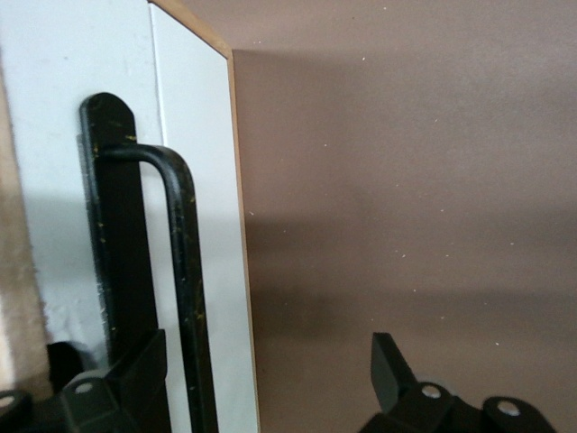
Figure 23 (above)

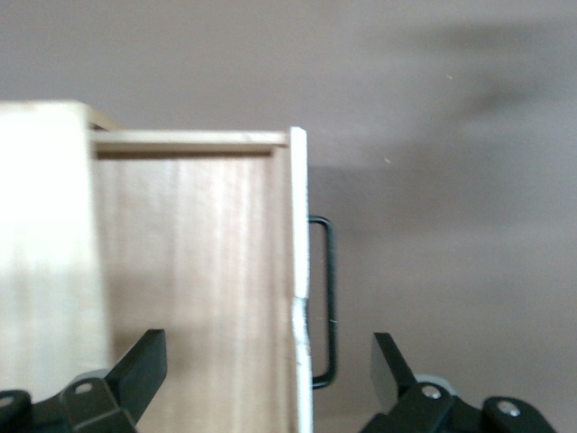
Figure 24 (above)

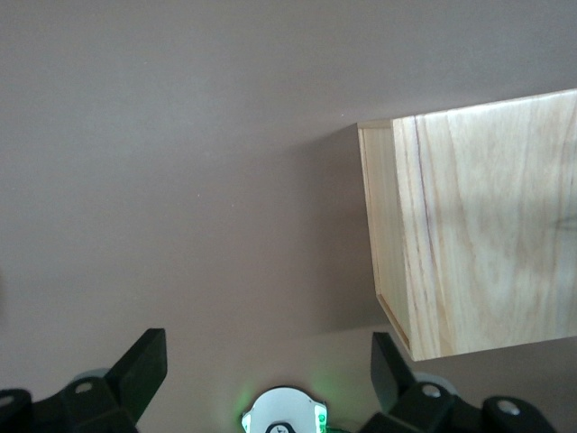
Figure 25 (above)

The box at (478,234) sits 46 cm from the camera.
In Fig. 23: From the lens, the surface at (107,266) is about 13 cm away.
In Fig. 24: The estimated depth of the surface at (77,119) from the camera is 24 cm.
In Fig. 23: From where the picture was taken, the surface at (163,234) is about 17 cm away.
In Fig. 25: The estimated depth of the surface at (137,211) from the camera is 66 cm.
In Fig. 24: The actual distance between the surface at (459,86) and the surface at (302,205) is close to 38 cm.
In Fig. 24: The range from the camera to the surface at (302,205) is 26 cm.
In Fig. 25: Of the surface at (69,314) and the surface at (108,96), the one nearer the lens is the surface at (108,96).
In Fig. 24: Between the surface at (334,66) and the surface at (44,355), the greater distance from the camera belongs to the surface at (334,66).
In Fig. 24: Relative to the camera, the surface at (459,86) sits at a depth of 50 cm.
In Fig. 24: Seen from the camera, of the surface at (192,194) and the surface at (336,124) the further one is the surface at (336,124).
